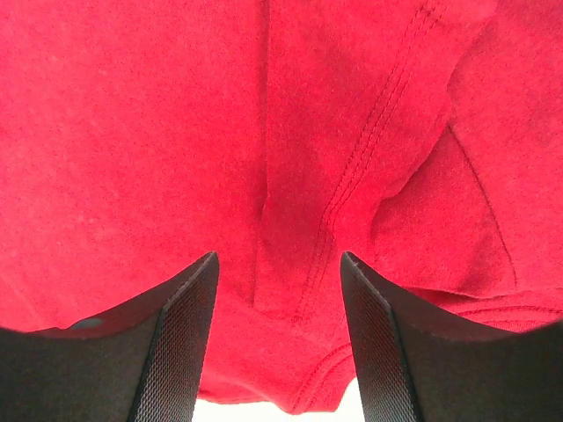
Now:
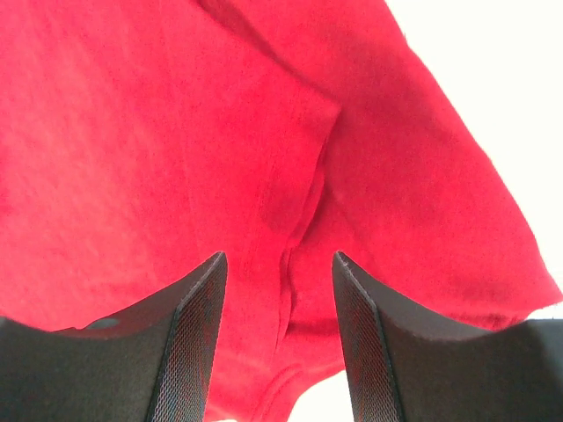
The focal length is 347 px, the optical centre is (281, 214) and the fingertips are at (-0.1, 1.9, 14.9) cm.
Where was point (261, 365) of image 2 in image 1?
[321, 340]
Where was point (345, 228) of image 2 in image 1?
[460, 176]
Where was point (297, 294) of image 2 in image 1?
[379, 258]
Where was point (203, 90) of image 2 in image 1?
out of view
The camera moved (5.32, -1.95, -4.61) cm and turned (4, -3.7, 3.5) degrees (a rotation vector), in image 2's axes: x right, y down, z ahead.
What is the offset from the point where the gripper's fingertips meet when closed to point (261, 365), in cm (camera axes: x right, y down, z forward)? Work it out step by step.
In image 1: (321, 340)
Lens distortion: small
Corrected for the turn = (321, 340) rotated by (-4, 3.7, -3.5) degrees = (354, 366)
Disparity in x = 354 − 261 = 93 px
Pixels from centre = 354 − 281 = 73 px
Depth = (focal length × move right − pixels from centre × move ahead) ÷ disparity = (347 × 5.32 − 73 × (-4.61)) ÷ 93 = (1846.04 − (-336.53)) ÷ 93 = 2182.57 ÷ 93 = 23.5 cm
Right of the camera = (x − centre x) × depth ÷ focal length = (261 − 281) × 23.5 ÷ 347 = -1.4 cm
Down from the camera = (y − centre y) × depth ÷ focal length = (365 − 214) × 23.5 ÷ 347 = 10.2 cm
Offset = (right, down, depth) − fingertips = (-1.4, 10.2, 23.5) − (-0.1, 1.9, 14.9) = (-1.3, 8.3, 8.6) cm
Between the fingers? no
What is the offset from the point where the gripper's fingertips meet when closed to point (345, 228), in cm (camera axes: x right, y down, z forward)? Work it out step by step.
In image 1: (460, 176)
Lens distortion: small
Corrected for the turn = (460, 176) rotated by (-4, 3.7, -3.5) degrees = (486, 188)
Disparity in x = 486 − 345 = 141 px
Pixels from centre = 486 − 281 = 205 px
Depth = (focal length × move right − pixels from centre × move ahead) ÷ disparity = (347 × 5.32 − 205 × (-4.61)) ÷ 141 = (1846.04 − (-945.05)) ÷ 141 = 2791.09 ÷ 141 = 19.8 cm
Right of the camera = (x − centre x) × depth ÷ focal length = (345 − 281) × 19.8 ÷ 347 = 3.7 cm
Down from the camera = (y − centre y) × depth ÷ focal length = (228 − 214) × 19.8 ÷ 347 = 0.8 cm
Offset = (right, down, depth) − fingertips = (3.7, 0.8, 19.8) − (-0.1, 1.9, 14.9) = (3.8, -1.1, 4.9) cm
Between the fingers? no
